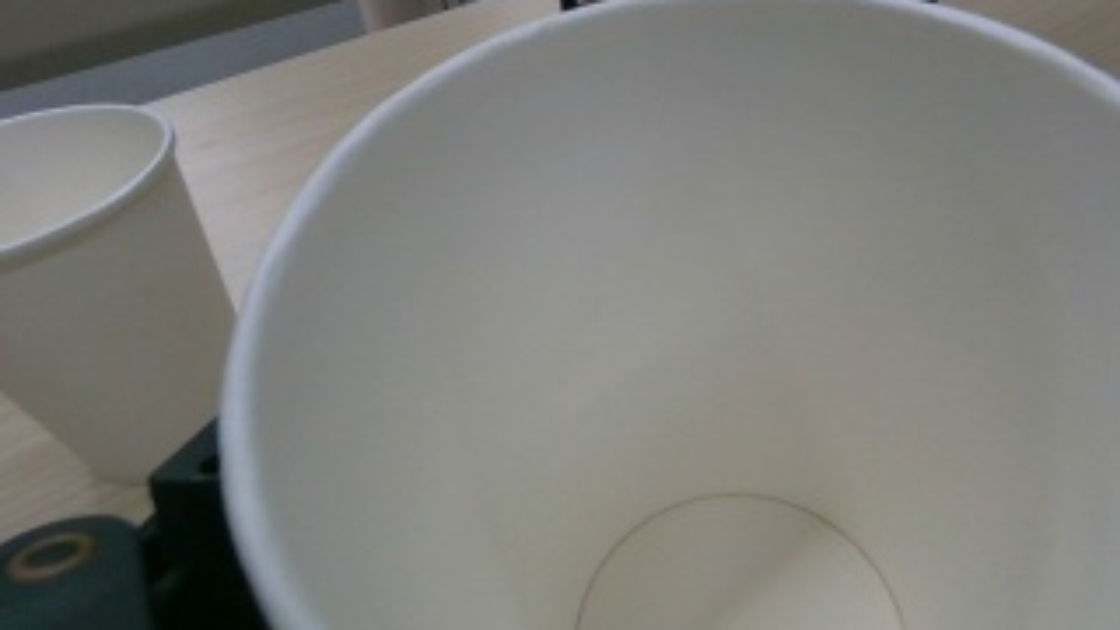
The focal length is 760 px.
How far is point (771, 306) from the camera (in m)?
0.121
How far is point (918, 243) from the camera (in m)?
0.100
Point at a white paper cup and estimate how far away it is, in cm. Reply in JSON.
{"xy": [64, 285], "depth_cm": 17.1}
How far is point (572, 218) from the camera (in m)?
0.105
